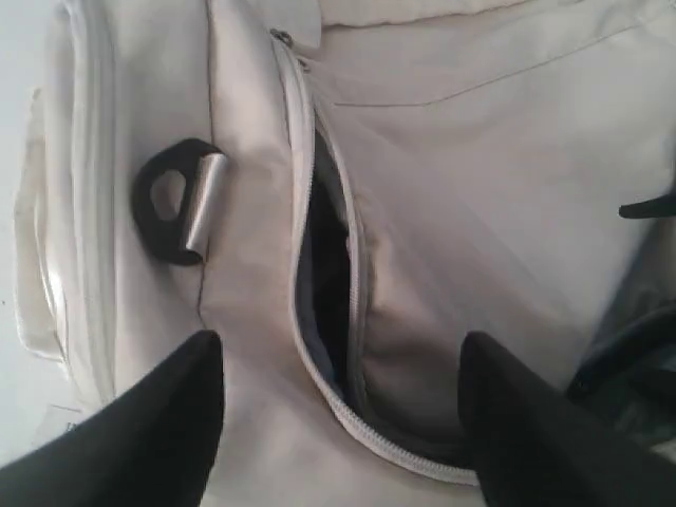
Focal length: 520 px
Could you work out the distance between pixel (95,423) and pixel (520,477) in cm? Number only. 6.8
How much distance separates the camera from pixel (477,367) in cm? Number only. 10.5
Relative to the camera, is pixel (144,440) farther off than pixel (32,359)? no
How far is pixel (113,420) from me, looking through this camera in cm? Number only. 7.9
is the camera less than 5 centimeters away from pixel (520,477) no
